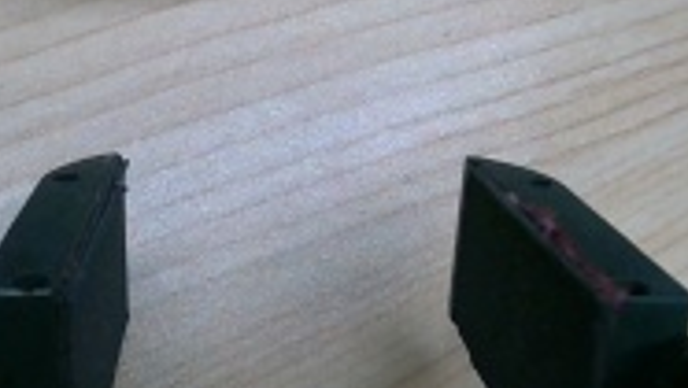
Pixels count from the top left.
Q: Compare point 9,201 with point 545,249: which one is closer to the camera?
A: Should be point 545,249.
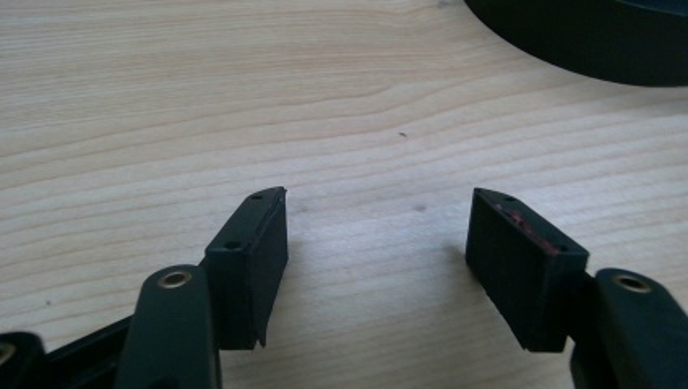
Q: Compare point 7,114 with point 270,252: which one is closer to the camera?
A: Should be point 270,252.
